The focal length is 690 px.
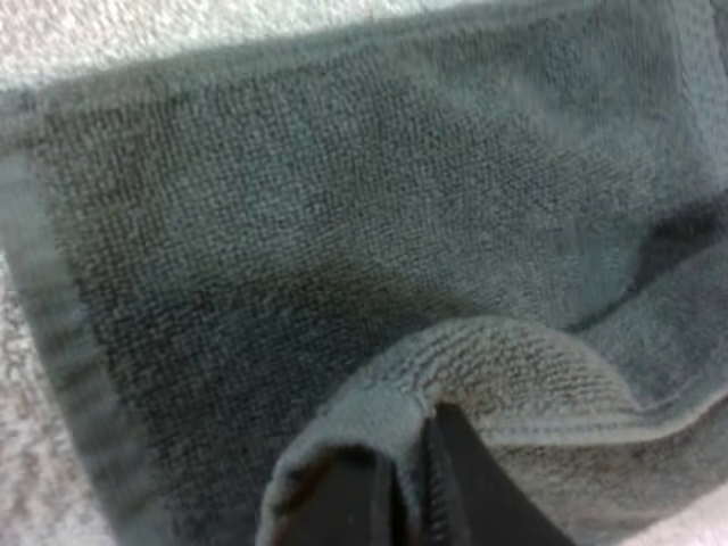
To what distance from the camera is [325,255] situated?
0.394ft

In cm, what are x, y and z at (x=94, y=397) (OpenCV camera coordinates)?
(-4.2, 1.7, 10.4)

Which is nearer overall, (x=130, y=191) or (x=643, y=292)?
(x=130, y=191)

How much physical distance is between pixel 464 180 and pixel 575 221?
0.105ft

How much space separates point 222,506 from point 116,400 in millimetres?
25

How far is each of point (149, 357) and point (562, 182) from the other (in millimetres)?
92

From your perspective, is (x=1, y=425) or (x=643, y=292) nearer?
(x=1, y=425)

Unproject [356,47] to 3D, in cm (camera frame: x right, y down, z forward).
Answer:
(-0.4, -4.2, 12.4)

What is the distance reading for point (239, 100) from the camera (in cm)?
11.3

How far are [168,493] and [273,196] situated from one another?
5.0 cm

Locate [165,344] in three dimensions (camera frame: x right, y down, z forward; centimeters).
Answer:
(-3.3, 0.9, 10.8)

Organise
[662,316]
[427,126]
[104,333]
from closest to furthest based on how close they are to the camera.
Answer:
[104,333], [427,126], [662,316]

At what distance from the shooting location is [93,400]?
4.10 inches

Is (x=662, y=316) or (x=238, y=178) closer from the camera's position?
(x=238, y=178)

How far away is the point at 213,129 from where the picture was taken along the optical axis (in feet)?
0.364

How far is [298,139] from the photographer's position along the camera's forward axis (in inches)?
4.66

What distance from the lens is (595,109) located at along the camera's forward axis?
15.3cm

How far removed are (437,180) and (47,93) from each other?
68mm

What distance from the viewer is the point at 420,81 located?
12.9 centimetres

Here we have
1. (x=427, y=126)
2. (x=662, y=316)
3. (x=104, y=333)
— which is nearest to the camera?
(x=104, y=333)

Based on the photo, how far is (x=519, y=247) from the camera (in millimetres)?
144

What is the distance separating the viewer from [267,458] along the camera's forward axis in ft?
0.379

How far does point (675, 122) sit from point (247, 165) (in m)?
0.108
